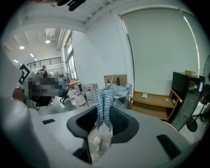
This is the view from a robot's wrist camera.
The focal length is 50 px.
The range from the camera to the scrubber at (x=104, y=108) is 0.097 meters.
The spot at pixel (x=77, y=97) and the spot at pixel (x=110, y=97) are 1.264 meters apart.
Taking depth into account, the spot at pixel (x=145, y=79) and the scrubber at (x=104, y=108) are 1.160 meters apart.
The distance between the lens and the spot at pixel (x=77, y=97) is 1.100 meters.
The estimated depth of the spot at pixel (x=77, y=44) from the camera is 1.827 meters.
The distance between the lens and the spot at pixel (x=145, y=79) is 0.871 meters.
From the camera's viewpoint, the closer of the spot at pixel (x=110, y=97) and the spot at pixel (x=145, y=89) is the spot at pixel (x=110, y=97).
Along the camera's viewing axis, the spot at pixel (x=86, y=76) is 1.916 meters out.
